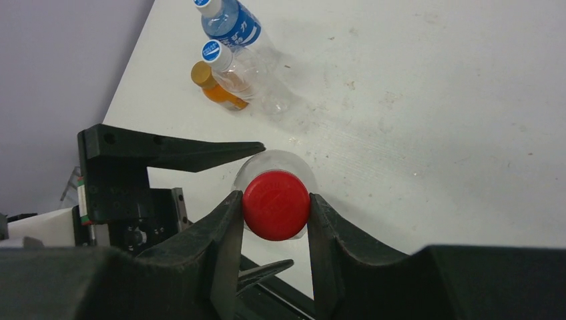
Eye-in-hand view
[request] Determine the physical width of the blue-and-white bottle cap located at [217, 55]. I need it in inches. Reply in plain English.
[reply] Measured across, the blue-and-white bottle cap located at [217, 55] comes to 1.5 in.
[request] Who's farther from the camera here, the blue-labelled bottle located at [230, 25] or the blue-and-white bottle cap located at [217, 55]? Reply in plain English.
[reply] In terms of distance to the camera, between the blue-labelled bottle located at [230, 25] and the blue-and-white bottle cap located at [217, 55] the larger belongs to the blue-labelled bottle.
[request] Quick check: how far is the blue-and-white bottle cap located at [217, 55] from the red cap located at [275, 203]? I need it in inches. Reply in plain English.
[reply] The blue-and-white bottle cap located at [217, 55] and the red cap located at [275, 203] are 10.4 in apart.
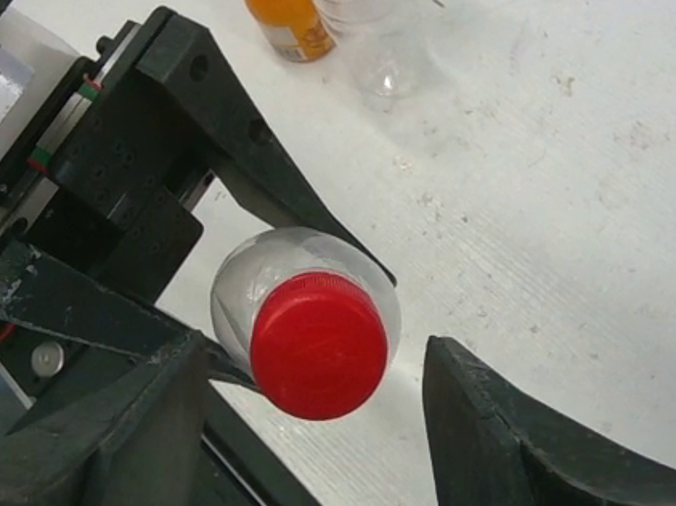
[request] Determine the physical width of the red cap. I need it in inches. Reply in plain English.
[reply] Measured across, the red cap comes to 1.2 in.
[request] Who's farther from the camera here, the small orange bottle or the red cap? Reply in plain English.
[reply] In terms of distance to the camera, between the small orange bottle and the red cap the larger belongs to the small orange bottle.
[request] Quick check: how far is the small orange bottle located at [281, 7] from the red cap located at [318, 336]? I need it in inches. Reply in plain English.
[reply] The small orange bottle located at [281, 7] and the red cap located at [318, 336] are 16.2 in apart.
